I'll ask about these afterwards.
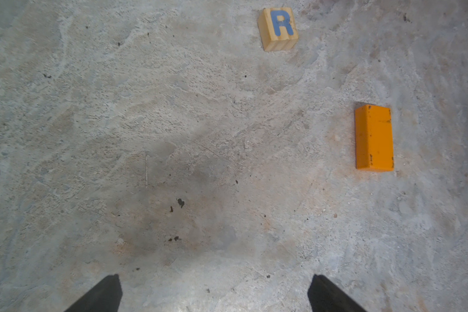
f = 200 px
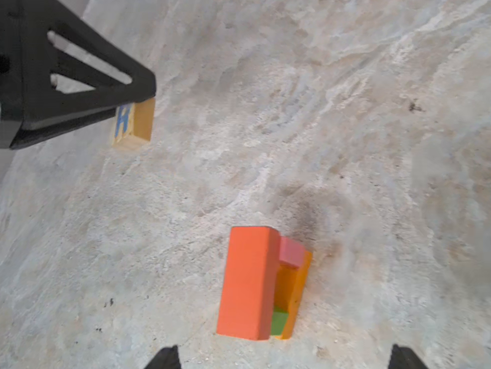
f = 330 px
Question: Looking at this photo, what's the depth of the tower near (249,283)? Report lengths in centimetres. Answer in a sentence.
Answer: Seen from the camera, the tower near (249,283) lies at a depth of 20 cm.

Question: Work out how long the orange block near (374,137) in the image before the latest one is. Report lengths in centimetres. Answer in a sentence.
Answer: In real life, the orange block near (374,137) in the image before the latest one is about 6 cm long.

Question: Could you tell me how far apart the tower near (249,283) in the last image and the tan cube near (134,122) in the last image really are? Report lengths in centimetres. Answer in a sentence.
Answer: In the real scene, the tower near (249,283) in the last image and the tan cube near (134,122) in the last image are separated by 12 cm, point to point.

